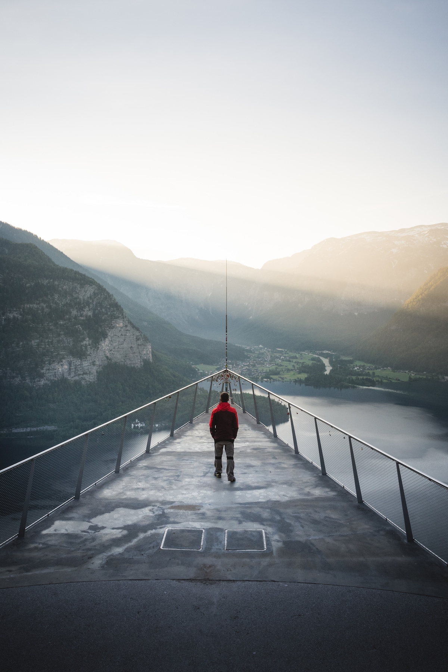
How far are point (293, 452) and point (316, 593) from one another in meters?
5.49

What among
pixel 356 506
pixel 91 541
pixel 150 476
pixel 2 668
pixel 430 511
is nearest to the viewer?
pixel 2 668

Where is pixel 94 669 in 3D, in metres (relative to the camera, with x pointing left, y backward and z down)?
(1.03, -3.16, 2.64)

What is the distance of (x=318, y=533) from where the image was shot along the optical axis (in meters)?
5.31

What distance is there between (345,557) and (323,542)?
39 cm

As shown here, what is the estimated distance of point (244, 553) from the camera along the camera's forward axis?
483cm

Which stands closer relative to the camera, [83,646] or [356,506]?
[83,646]

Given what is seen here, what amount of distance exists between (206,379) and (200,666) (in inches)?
471

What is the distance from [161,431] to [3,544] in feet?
27.0

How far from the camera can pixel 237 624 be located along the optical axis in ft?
11.9

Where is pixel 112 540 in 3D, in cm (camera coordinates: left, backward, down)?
(144, -513, 263)

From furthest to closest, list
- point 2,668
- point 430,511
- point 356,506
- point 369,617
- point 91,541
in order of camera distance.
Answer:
point 430,511
point 356,506
point 91,541
point 369,617
point 2,668

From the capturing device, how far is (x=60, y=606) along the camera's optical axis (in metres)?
3.86

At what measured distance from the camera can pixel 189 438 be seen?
36.0ft

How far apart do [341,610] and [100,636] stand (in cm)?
221

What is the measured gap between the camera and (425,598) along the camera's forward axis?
3.96 m

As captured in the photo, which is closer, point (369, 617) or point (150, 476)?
point (369, 617)

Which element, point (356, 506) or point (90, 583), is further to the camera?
point (356, 506)

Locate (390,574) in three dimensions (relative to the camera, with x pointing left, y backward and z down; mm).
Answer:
(-1828, -4383, 2615)

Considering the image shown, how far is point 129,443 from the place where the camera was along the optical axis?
1080 cm

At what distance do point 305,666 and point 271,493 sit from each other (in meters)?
3.61

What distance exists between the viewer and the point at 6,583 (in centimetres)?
422

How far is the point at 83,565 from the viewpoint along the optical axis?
4.55 meters
